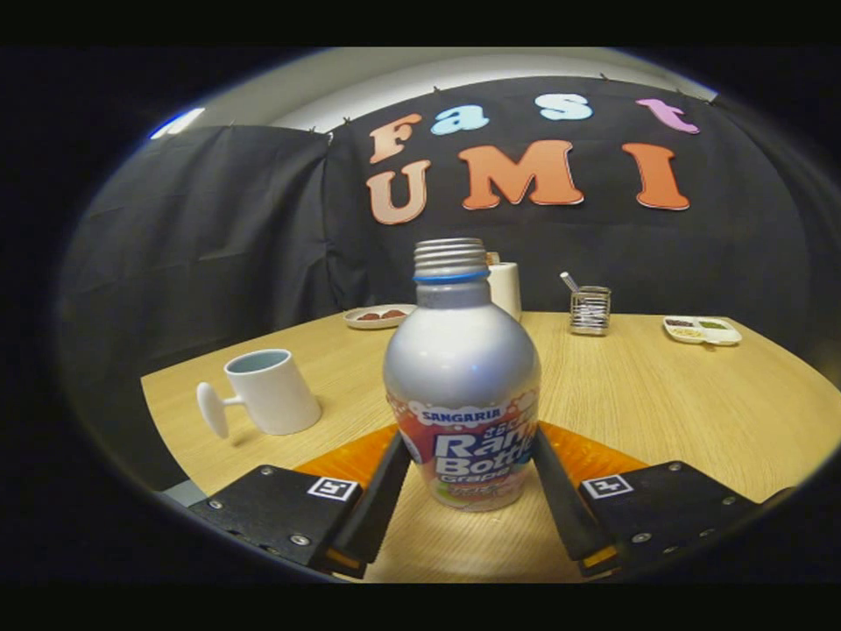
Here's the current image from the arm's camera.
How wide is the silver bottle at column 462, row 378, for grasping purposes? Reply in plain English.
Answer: Around 6.0 cm across.
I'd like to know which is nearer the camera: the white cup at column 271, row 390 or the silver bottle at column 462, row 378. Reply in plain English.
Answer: That would be the silver bottle.
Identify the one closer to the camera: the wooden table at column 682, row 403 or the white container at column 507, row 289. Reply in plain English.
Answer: Should be the wooden table.
